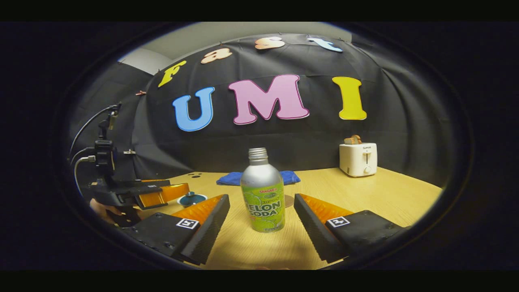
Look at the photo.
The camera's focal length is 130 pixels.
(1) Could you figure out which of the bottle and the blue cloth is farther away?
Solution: The blue cloth, it's more distant.
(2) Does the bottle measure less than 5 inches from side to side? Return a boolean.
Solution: true
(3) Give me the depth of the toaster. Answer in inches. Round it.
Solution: Somewhere near 15 inches.
